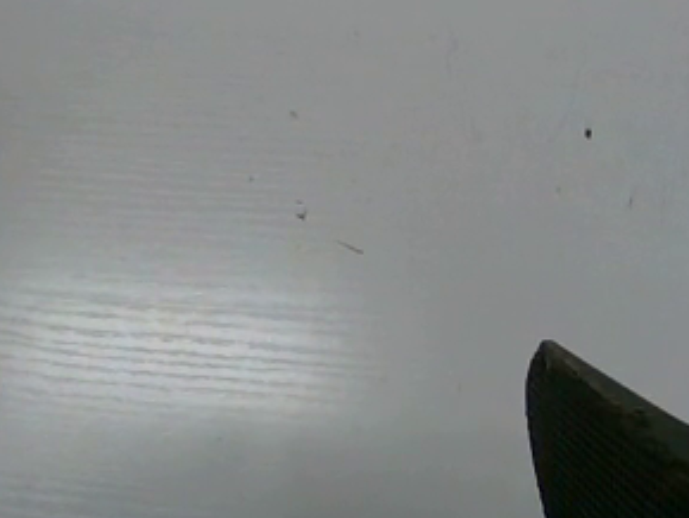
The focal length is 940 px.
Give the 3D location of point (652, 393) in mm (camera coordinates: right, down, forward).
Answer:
(118, 52, 368)

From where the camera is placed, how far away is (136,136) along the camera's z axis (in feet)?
1.17

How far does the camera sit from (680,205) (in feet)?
1.25

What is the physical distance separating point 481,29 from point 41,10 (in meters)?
0.18

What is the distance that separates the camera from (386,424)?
0.35 metres

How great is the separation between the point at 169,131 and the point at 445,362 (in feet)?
0.45

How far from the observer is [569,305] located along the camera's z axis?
1.212 ft

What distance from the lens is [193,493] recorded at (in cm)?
33.8

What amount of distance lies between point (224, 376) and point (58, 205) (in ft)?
0.30

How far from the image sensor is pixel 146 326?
0.34m

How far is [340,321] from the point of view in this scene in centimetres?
35.6

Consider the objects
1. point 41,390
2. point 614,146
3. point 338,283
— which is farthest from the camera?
point 614,146

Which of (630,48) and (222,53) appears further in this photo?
(630,48)

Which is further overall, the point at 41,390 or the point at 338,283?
the point at 338,283

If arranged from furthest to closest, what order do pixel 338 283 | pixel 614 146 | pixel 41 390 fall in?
pixel 614 146
pixel 338 283
pixel 41 390

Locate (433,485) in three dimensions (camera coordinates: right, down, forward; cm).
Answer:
(3.3, 8.4, 35.0)

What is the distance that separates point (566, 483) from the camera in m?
0.13

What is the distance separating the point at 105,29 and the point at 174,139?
52 millimetres

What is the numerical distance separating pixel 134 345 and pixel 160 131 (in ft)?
0.27

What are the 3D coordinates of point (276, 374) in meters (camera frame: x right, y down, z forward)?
(-0.026, 0.043, 0.349)

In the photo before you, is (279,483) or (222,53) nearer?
(279,483)

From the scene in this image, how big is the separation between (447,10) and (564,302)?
0.13 m

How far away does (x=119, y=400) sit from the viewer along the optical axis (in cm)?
33.9
